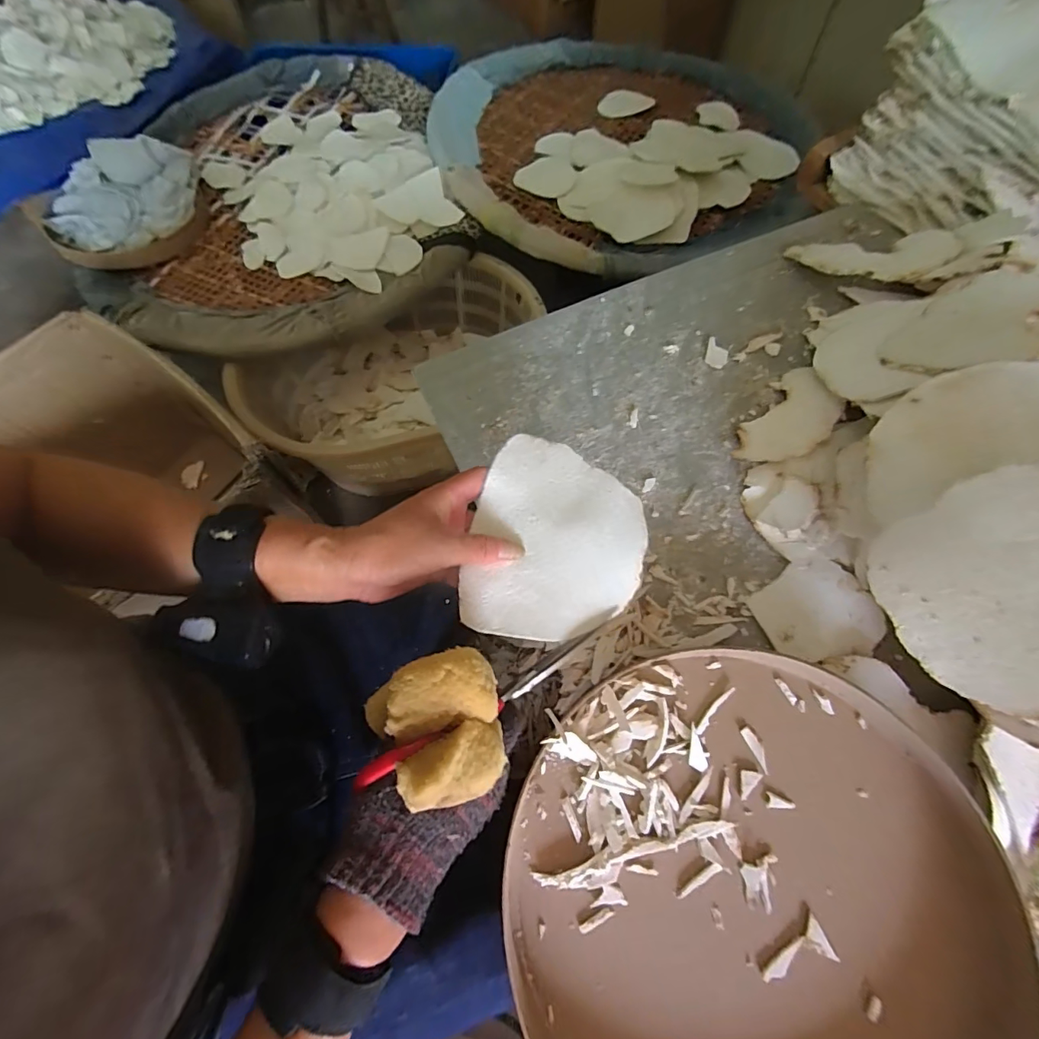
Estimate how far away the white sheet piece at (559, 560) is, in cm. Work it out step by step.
Opposite edges: (545, 439), (545, 644)
True span ≈ 14.4 cm
Apparent span = 644 - 439 = 205 px
Focal length ≈ 470 px
Depth = focal length × true span / apparent span = 470 × 14.4 / 205 = 33.0 cm
